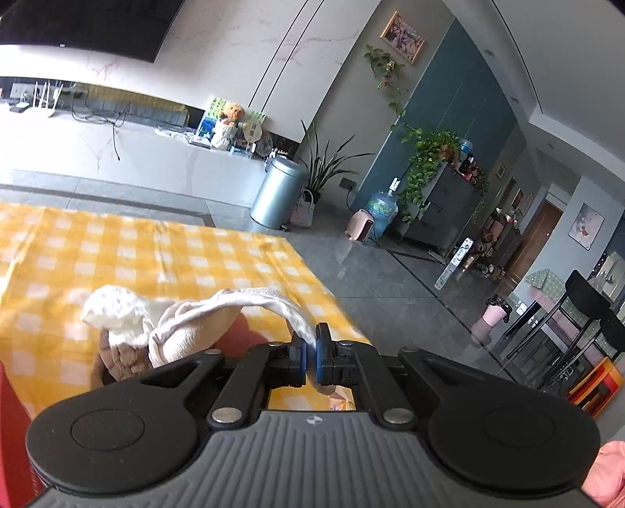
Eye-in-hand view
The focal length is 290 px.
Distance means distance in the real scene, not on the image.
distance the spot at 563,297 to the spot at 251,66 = 2.53 m
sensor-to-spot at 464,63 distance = 2.09 m
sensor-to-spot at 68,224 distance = 0.34 m
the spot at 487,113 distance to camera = 2.66 m
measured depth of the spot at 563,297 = 1.45 m
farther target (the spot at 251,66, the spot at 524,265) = The spot at 524,265
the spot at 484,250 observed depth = 4.24 m
